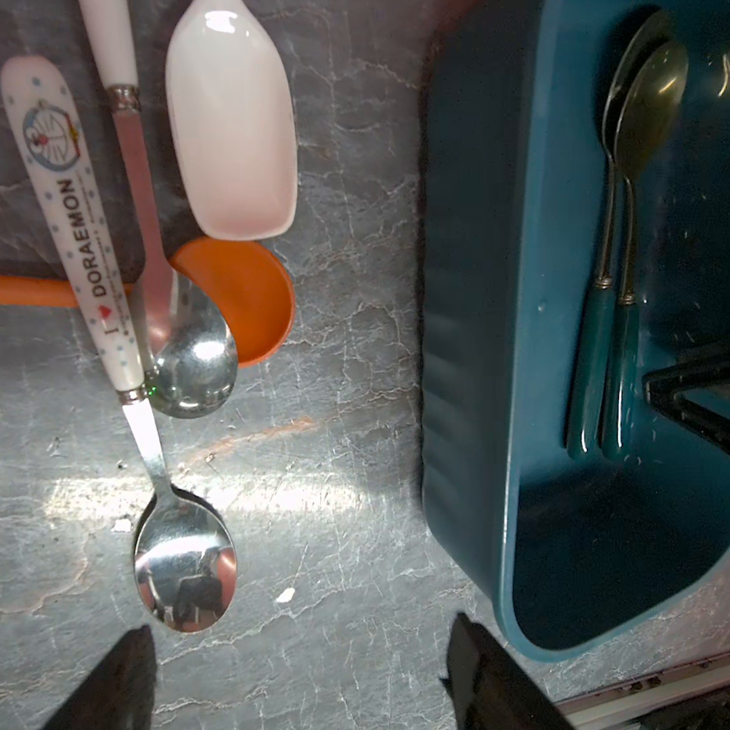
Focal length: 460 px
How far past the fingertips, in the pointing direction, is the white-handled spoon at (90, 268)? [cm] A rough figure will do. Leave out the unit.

6

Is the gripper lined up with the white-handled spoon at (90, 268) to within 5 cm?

Nope.

